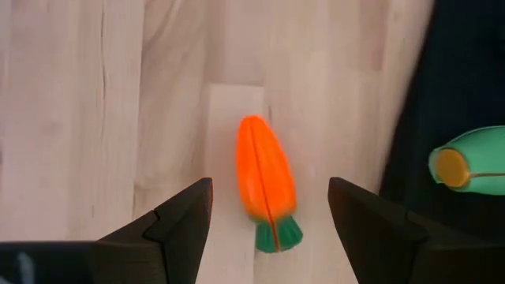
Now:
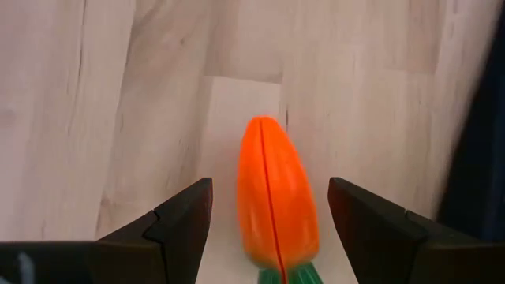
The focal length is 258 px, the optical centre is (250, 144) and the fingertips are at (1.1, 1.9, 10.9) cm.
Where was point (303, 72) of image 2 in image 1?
[280, 76]
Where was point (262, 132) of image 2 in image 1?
[252, 129]
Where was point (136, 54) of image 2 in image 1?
[148, 69]
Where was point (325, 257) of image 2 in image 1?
[302, 213]
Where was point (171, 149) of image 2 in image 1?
[183, 143]
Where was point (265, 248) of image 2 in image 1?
[259, 209]
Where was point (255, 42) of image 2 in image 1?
[241, 53]
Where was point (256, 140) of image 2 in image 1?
[249, 134]
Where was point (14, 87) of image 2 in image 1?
[52, 104]
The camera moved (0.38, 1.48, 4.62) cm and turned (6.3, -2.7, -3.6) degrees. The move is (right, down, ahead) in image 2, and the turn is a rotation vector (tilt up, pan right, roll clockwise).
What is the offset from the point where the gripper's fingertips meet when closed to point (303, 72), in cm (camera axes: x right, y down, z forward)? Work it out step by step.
In image 1: (280, 76)
Lens distortion: small
Corrected for the turn = (280, 76) rotated by (-6.3, 2.7, 3.6) degrees = (295, 108)
Disparity in y = 108 − 72 = 36 px
Pixels from centre = 108 − 144 = -36 px
Depth = (focal length × move down − pixels from centre × move ahead) ÷ disparity = (258 × 1.48 − (-36) × 4.62) ÷ 36 = (381.84 − (-166.32)) ÷ 36 = 548.16 ÷ 36 = 15.2 cm
Right of the camera = (x − centre x) × depth ÷ focal length = (303 − 250) × 15.2 ÷ 258 = 3.1 cm
Down from the camera = (y − centre y) × depth ÷ focal length = (72 − 144) × 15.2 ÷ 258 = -4.2 cm
Offset = (right, down, depth) − fingertips = (3.1, -4.2, 15.2) − (1.1, 1.9, 10.9) = (2.0, -6.1, 4.3) cm
Between the fingers? no
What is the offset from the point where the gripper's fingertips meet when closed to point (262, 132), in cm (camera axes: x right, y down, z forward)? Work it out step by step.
In image 1: (252, 129)
Lens distortion: small
Corrected for the turn = (252, 129) rotated by (-6.3, 2.7, 3.6) degrees = (264, 158)
Disparity in y = 158 − 132 = 26 px
Pixels from centre = 158 − 144 = 14 px
Depth = (focal length × move down − pixels from centre × move ahead) ÷ disparity = (258 × 1.48 − 14 × 4.62) ÷ 26 = (381.84 − 64.68) ÷ 26 = 317.16 ÷ 26 = 12.2 cm
Right of the camera = (x − centre x) × depth ÷ focal length = (262 − 250) × 12.2 ÷ 258 = 0.6 cm
Down from the camera = (y − centre y) × depth ÷ focal length = (132 − 144) × 12.2 ÷ 258 = -0.6 cm
Offset = (right, down, depth) − fingertips = (0.6, -0.6, 12.2) − (1.1, 1.9, 10.9) = (-0.5, -2.5, 1.3) cm
Between the fingers? no
